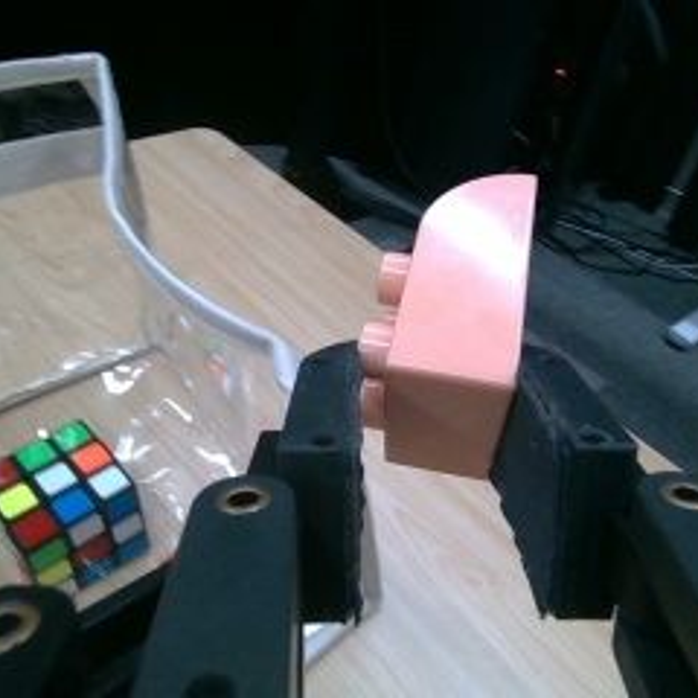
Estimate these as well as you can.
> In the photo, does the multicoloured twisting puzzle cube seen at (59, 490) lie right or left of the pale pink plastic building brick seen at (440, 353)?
Left.
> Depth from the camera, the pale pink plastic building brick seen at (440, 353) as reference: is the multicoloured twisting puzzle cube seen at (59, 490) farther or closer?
Farther.
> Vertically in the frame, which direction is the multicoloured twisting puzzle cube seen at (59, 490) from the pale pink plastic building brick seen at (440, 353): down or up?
Down.
